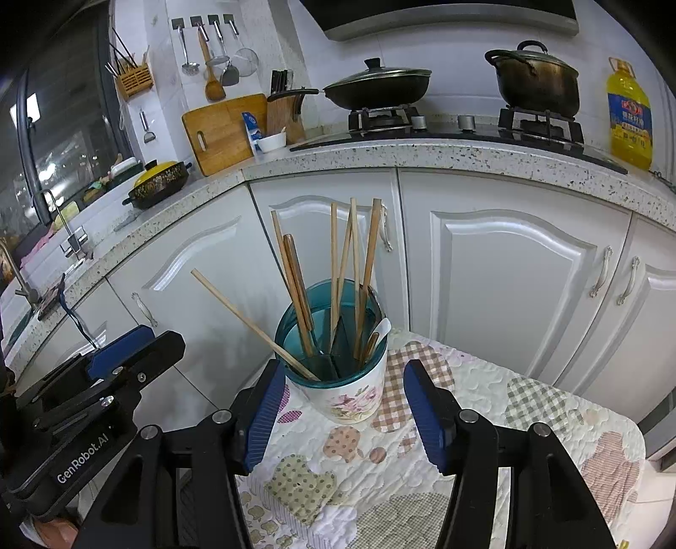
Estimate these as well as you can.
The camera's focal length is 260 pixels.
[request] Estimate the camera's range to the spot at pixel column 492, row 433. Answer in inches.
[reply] 2.5 inches
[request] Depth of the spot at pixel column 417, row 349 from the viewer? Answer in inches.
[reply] 14.4 inches
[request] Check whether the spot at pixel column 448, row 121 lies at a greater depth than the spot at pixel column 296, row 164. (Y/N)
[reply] Y
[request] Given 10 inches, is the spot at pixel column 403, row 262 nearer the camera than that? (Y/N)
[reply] N
